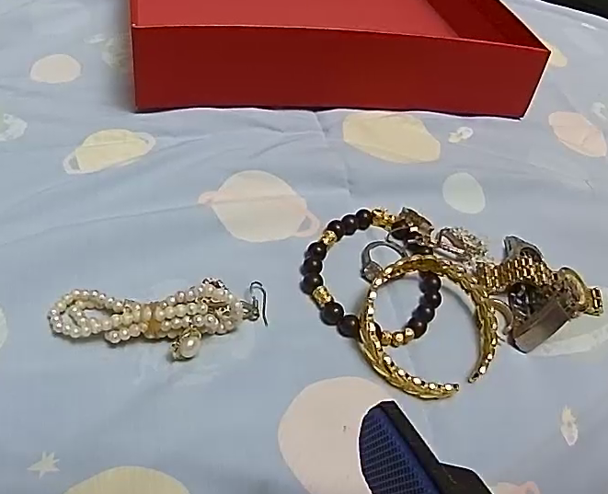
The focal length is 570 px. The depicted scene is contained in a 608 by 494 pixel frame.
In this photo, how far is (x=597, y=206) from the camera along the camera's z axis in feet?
0.984

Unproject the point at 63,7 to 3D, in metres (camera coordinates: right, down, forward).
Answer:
(-0.159, -0.171, 0.350)

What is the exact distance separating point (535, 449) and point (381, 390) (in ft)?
0.219

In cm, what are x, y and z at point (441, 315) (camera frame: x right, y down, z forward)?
(5.7, 2.7, 22.9)

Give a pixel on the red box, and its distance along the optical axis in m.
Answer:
[315,14], 0.389 m

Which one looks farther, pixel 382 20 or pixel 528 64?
pixel 382 20

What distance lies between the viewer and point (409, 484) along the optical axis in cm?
9.6

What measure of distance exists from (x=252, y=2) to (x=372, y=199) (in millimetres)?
206

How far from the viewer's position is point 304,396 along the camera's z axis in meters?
0.194

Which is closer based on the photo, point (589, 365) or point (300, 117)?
point (589, 365)

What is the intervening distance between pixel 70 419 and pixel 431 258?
0.158 metres

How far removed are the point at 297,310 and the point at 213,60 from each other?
13.2 centimetres

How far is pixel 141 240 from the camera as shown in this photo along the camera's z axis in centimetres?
22.6

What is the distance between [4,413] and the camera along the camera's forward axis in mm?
165

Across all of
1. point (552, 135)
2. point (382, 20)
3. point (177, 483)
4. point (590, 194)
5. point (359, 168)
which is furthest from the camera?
point (382, 20)

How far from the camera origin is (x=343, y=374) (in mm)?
203

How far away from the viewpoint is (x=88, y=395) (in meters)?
0.177

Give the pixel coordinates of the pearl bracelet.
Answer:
(144, 315)

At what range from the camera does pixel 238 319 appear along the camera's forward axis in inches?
8.16
